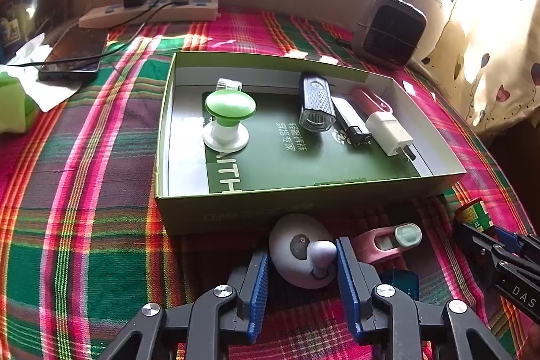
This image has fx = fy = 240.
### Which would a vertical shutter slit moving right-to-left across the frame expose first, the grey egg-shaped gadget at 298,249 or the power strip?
the grey egg-shaped gadget

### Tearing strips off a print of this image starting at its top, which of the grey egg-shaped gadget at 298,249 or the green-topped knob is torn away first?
the green-topped knob

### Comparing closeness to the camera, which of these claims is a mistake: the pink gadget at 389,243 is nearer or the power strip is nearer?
the power strip is nearer

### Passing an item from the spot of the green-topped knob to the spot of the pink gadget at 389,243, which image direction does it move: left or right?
right

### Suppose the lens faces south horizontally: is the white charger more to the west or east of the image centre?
west

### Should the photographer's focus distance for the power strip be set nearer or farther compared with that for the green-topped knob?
farther

